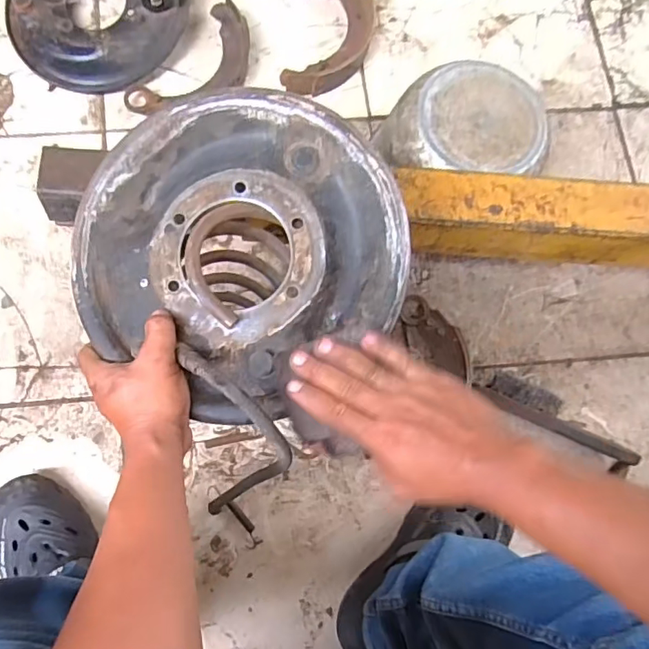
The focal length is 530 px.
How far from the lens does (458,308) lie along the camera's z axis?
2.704ft

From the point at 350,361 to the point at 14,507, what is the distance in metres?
0.430

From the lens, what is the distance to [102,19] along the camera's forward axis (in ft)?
2.747

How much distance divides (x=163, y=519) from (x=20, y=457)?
419 millimetres

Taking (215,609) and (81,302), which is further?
(215,609)

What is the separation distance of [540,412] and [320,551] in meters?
0.348

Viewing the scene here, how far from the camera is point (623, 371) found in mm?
861

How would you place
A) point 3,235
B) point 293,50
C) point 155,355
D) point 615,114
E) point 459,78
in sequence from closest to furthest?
point 155,355, point 3,235, point 459,78, point 293,50, point 615,114

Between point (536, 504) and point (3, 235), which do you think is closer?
point (536, 504)

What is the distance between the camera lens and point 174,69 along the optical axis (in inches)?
32.89

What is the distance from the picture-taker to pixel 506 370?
81.3 centimetres

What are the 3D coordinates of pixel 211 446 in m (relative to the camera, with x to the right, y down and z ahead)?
(-0.152, 0.163, 0.668)

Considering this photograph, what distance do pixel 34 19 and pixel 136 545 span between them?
32.04 inches

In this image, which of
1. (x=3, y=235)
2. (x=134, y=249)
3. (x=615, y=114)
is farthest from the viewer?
(x=615, y=114)

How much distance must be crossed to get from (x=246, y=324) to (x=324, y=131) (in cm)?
16.8

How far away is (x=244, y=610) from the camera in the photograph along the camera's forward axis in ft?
2.005

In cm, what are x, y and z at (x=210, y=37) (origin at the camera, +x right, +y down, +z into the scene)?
(-18.6, -42.9, 86.3)

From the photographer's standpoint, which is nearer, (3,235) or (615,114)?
(3,235)

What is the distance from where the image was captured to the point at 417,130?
746mm

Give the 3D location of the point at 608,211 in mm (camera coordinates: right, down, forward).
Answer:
(312, -119, 715)

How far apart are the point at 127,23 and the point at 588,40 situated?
2.388 feet

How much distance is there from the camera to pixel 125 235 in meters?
0.444

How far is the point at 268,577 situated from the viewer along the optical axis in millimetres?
632
